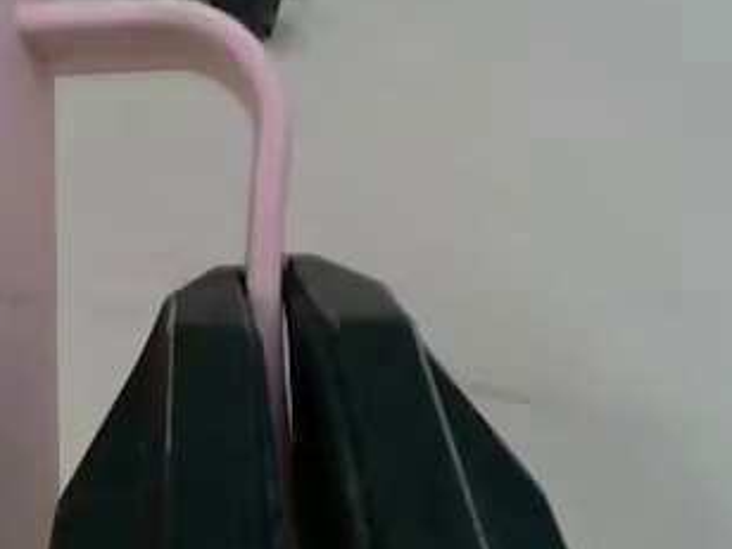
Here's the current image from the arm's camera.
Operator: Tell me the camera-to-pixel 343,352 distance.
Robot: approx. 7.1 centimeters
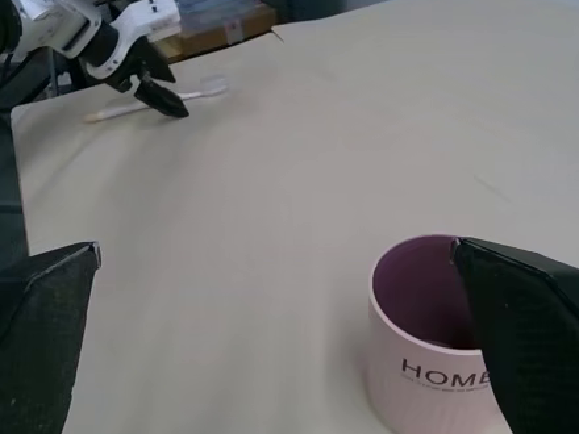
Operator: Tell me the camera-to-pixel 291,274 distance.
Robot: approx. 41.9 centimeters
